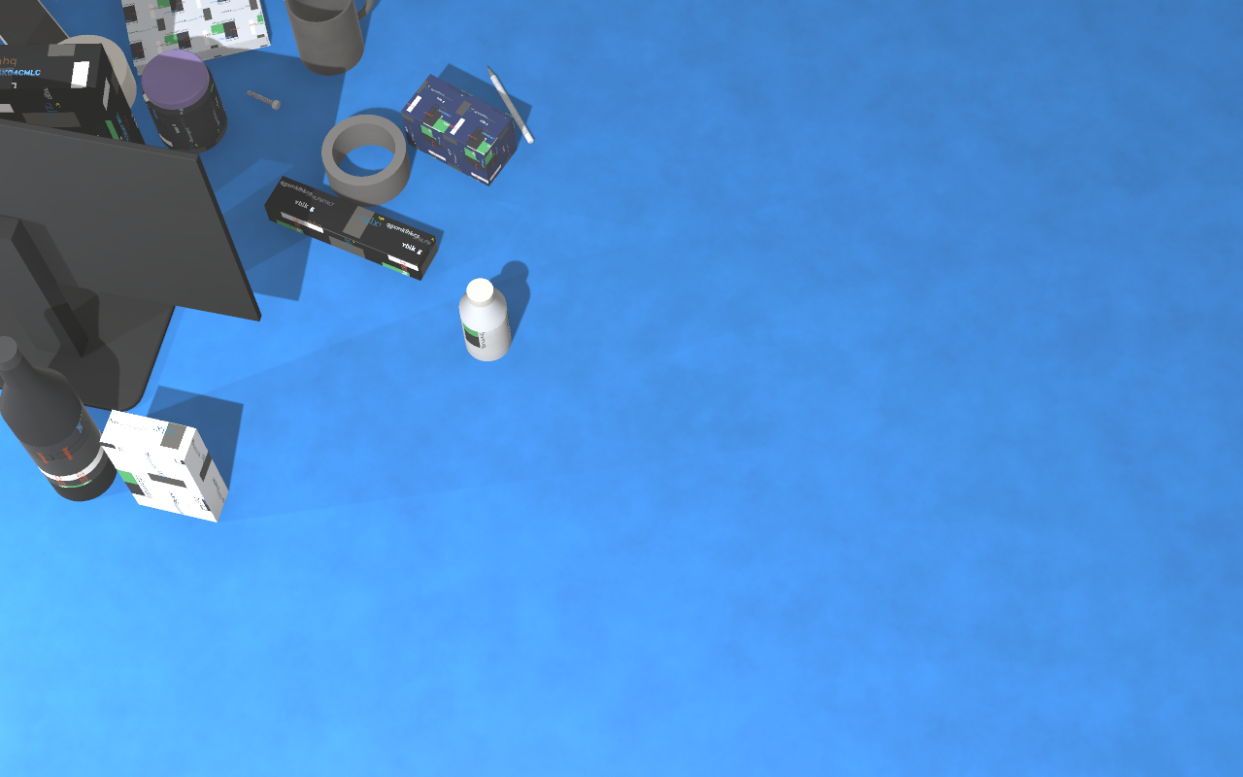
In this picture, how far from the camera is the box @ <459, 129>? around 2.25 m
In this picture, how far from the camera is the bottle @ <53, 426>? around 1.96 m
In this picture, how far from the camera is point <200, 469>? around 2.01 m
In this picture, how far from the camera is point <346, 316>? around 2.22 m
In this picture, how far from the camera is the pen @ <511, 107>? around 2.34 m
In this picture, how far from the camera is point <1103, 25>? around 2.39 m
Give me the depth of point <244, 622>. around 2.06 m
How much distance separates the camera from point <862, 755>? around 1.98 m
